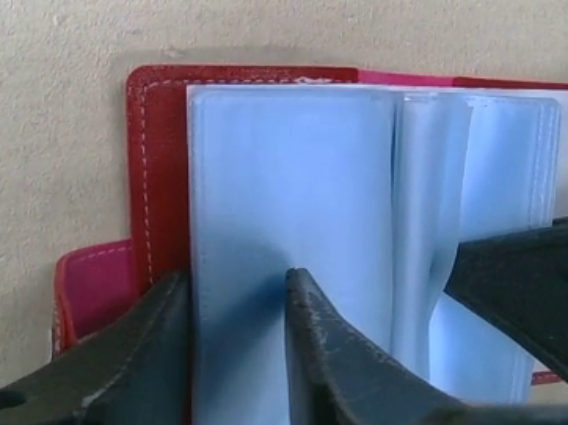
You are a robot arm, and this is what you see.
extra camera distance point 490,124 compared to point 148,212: 22 mm.
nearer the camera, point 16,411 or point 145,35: Point 16,411.
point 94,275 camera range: 144 mm.
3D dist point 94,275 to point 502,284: 106 mm.
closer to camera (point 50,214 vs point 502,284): Point 50,214.
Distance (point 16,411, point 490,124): 139 mm.
